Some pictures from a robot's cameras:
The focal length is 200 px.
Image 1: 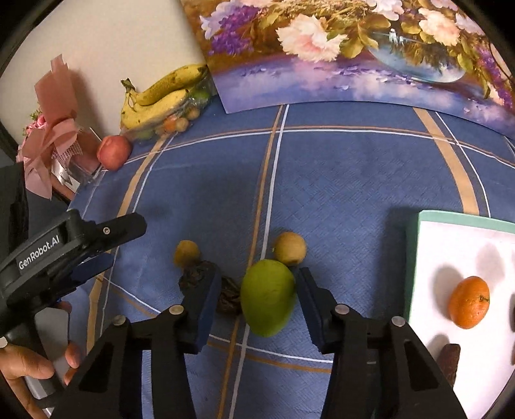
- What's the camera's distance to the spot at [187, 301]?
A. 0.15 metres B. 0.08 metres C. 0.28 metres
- B
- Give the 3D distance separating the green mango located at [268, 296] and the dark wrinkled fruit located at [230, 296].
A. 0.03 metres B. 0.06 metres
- A
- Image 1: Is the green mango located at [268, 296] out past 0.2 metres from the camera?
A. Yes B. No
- B
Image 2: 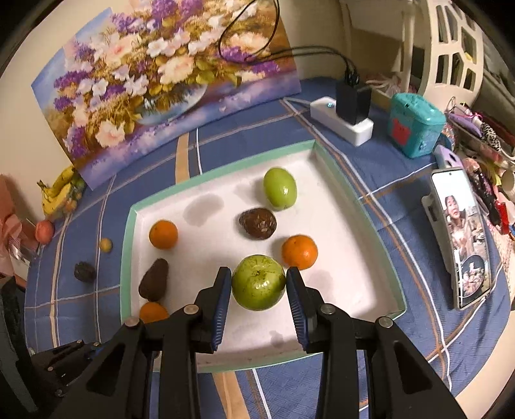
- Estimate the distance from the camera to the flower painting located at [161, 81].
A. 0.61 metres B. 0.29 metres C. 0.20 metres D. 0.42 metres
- B
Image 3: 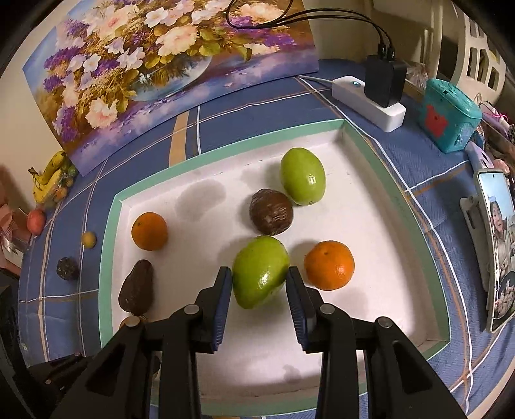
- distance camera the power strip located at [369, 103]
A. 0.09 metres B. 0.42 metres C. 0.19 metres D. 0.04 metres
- C
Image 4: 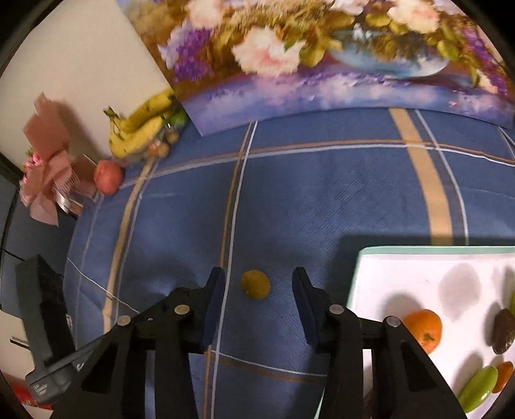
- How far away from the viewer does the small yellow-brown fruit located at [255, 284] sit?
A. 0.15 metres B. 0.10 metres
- A
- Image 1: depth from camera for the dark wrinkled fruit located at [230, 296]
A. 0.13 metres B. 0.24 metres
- A
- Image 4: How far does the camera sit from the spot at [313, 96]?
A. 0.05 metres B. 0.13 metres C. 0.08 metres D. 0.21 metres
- D
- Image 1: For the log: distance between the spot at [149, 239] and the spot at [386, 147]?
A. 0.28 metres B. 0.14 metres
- A
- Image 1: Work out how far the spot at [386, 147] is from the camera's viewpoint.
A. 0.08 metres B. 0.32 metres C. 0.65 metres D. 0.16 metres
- D
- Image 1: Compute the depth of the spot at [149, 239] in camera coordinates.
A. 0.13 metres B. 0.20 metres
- B
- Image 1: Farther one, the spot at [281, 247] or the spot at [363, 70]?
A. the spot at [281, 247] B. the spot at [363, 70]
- B
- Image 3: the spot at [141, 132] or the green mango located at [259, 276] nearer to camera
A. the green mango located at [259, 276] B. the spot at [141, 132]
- A
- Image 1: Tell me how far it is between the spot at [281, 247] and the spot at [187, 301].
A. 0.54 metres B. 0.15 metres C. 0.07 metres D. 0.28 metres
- C
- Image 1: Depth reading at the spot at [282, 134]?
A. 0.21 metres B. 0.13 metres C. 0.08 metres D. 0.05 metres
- A
